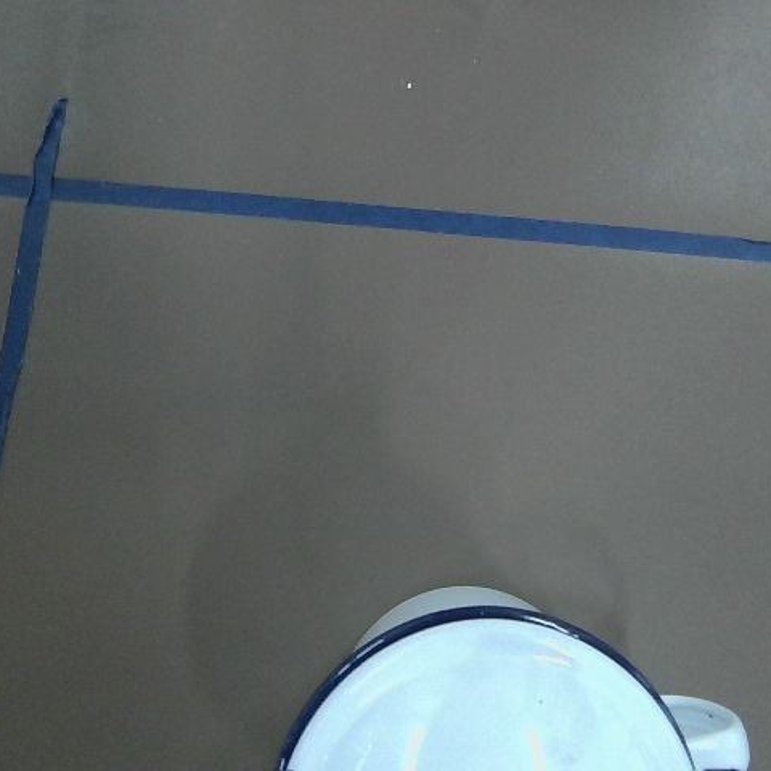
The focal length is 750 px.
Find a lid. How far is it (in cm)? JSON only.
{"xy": [556, 707], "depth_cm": 20.4}
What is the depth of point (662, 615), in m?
0.294
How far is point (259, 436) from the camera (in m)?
0.297
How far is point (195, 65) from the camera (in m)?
0.317
